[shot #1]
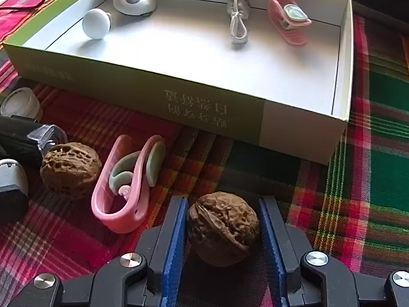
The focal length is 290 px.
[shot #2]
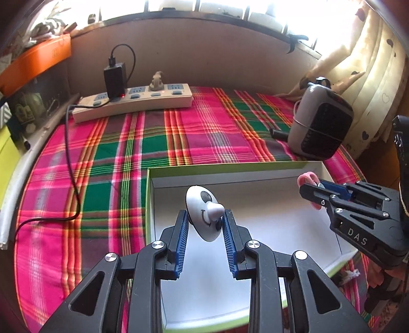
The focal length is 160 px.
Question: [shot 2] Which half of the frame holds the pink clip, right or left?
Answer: Right.

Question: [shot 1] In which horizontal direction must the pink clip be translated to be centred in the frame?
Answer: Right.

